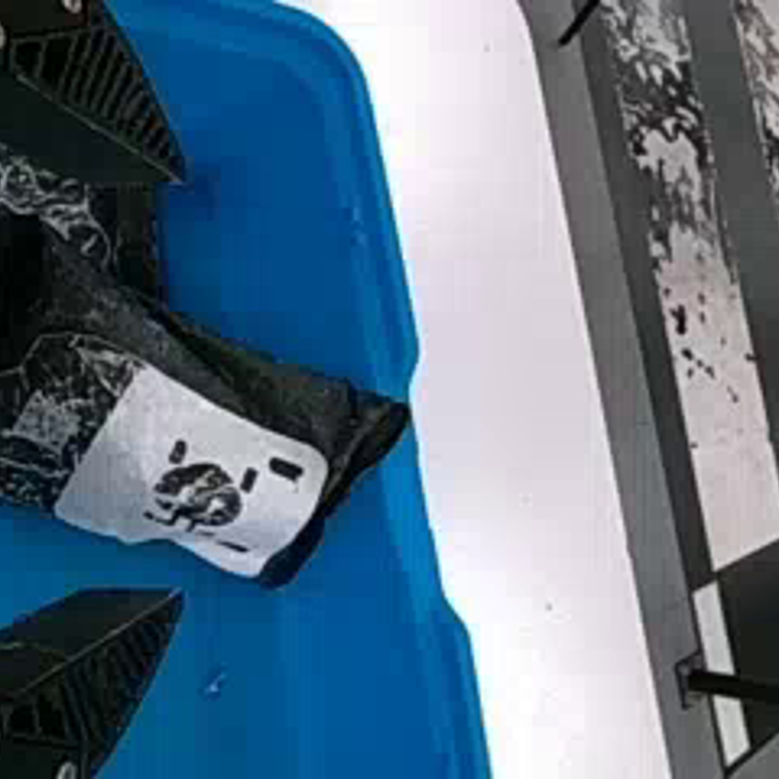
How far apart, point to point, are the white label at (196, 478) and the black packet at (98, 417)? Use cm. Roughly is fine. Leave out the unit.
3

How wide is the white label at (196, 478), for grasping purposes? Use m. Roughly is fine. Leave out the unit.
0.04

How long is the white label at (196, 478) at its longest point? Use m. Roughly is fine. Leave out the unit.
0.06

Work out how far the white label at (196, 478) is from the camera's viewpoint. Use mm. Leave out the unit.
203

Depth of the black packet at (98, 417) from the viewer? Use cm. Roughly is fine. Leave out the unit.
19

